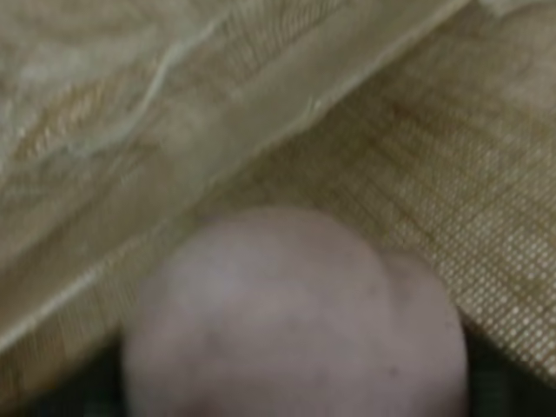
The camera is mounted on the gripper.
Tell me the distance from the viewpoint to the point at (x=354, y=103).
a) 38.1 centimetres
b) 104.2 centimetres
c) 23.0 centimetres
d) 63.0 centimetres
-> c)
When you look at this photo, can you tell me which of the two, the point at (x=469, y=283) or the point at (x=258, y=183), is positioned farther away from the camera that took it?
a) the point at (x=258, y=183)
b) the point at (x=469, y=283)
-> a)
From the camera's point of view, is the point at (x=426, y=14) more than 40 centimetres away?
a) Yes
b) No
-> b)
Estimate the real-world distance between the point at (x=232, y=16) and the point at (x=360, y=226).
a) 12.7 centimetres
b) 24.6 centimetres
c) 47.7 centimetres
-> a)
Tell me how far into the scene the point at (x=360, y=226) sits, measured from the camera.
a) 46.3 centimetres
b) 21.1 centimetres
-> b)
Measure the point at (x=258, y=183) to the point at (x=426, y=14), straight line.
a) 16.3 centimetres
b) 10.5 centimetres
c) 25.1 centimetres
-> b)
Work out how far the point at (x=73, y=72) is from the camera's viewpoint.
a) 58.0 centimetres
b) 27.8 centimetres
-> b)
